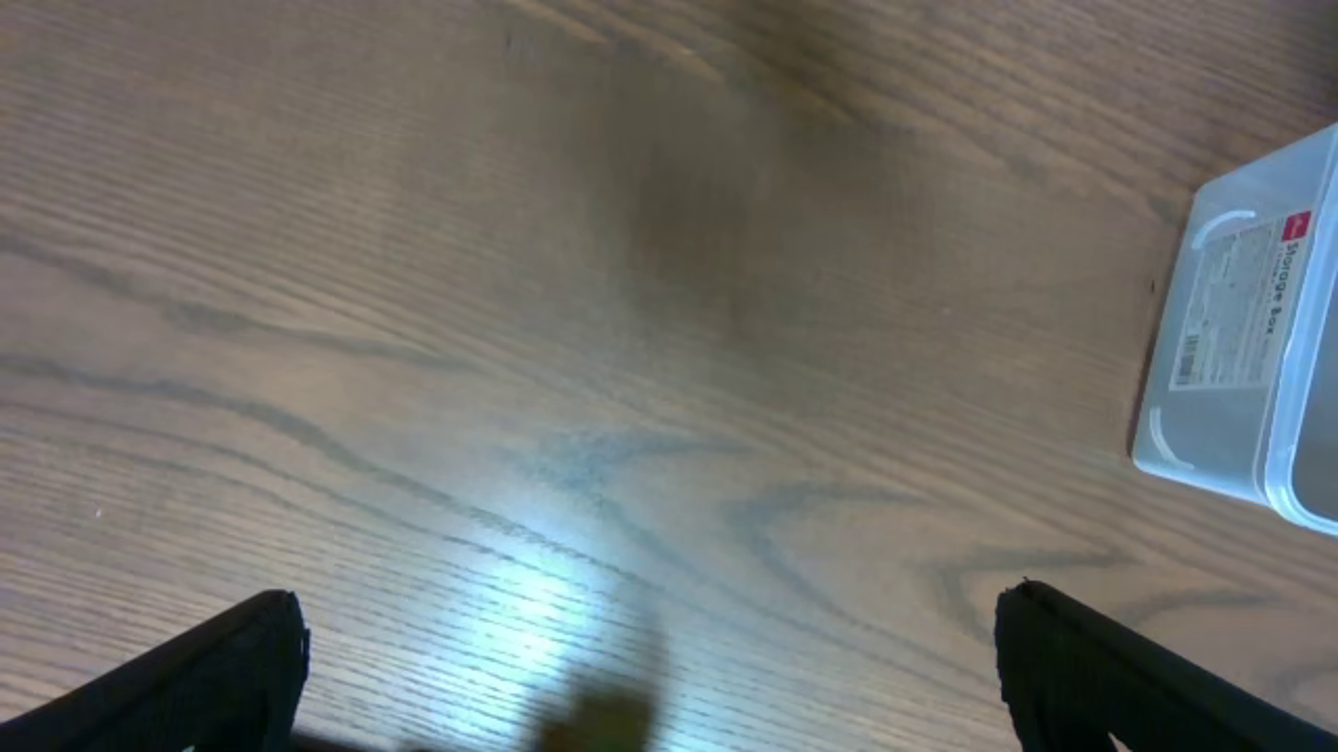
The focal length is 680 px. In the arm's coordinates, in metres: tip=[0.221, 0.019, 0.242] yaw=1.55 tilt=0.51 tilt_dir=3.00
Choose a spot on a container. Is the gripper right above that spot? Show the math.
Container: pixel (1238, 414)
Spot straight below the gripper: (637, 464)
Offset right in the image ≈ 0.253 m
Offset up in the image ≈ 0.029 m
Image right, in the arm's axes = (cos(yaw), sin(yaw)) = (cos(1.55), sin(1.55)) = (0.021, 1.000)
Image up, in the arm's axes = (-sin(yaw), cos(yaw)) = (-1.000, 0.021)
Move = offset right × image right + offset up × image up = 0.253 × (0.021, 1.000) + 0.029 × (-1.000, 0.021) = (-0.024, 0.254) m
New position = tip + move = (0.221, 0.019) + (-0.024, 0.254) = (0.197, 0.273) m
Length of the move = √((-0.024)² + 0.254²) = 0.255 m
Lined up (within 0.02 m)? 0.255 ≥ 0.02, so no
